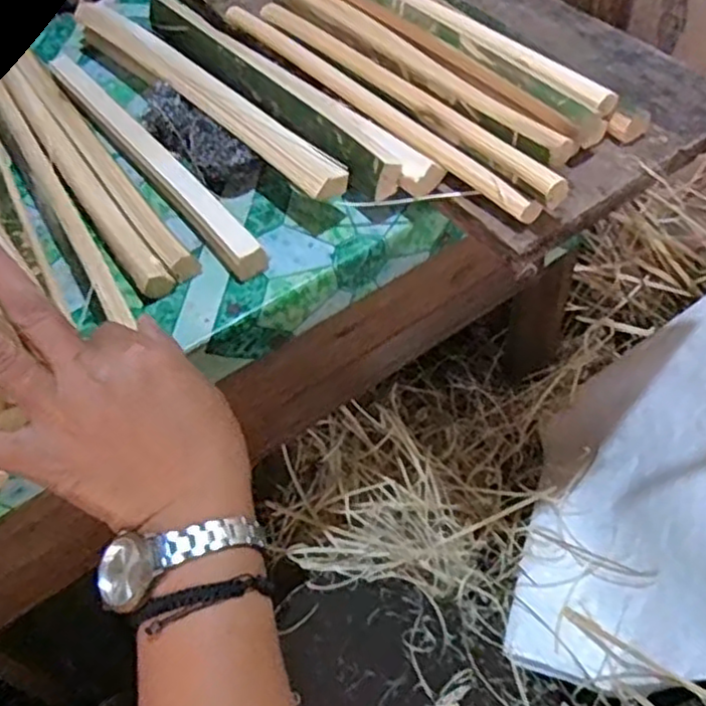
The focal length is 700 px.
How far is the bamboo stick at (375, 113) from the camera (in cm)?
46.4
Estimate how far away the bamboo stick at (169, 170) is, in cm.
47.6
